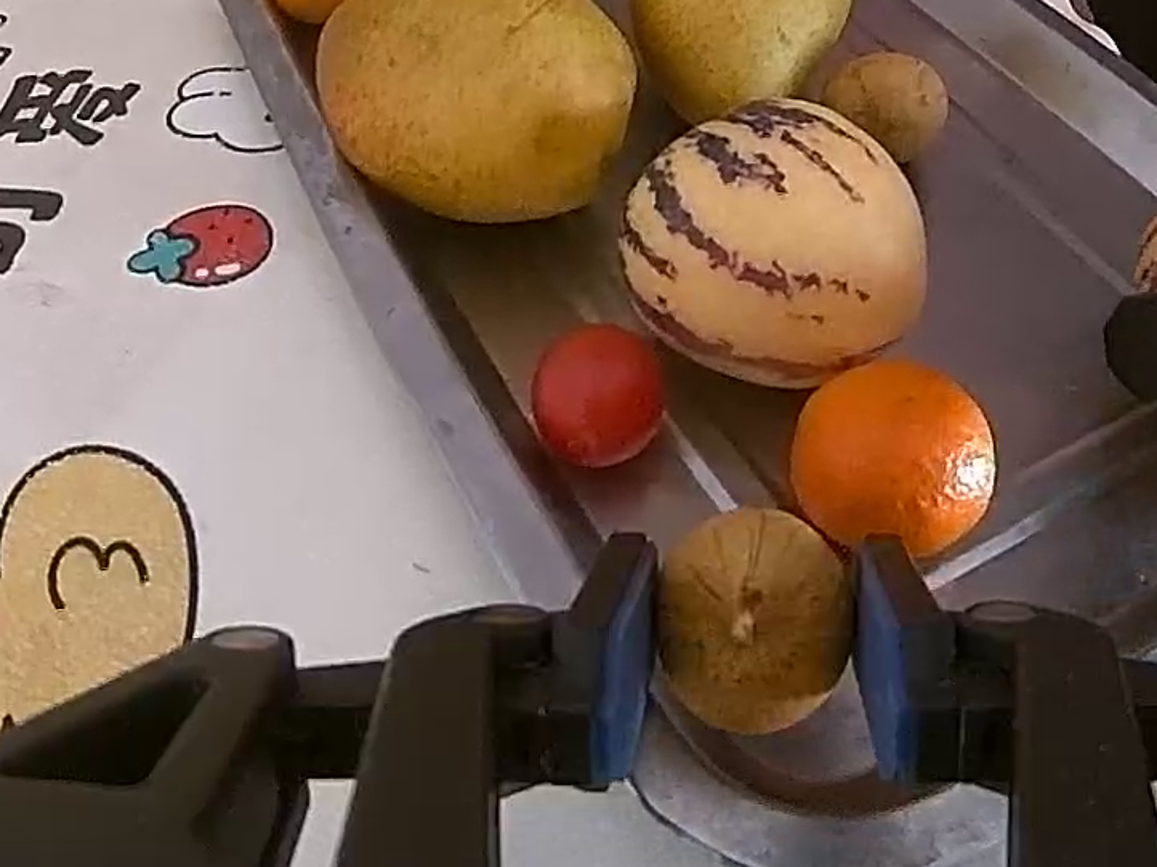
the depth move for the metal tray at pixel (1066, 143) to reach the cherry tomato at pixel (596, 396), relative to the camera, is closer
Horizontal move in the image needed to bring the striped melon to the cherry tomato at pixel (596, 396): left.
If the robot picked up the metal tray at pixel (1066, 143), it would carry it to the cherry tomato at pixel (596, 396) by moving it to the left in the frame.
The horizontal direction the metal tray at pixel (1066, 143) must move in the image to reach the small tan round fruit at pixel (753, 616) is left.
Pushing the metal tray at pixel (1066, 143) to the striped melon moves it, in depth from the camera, closer
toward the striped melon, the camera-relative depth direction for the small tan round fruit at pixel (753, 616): farther
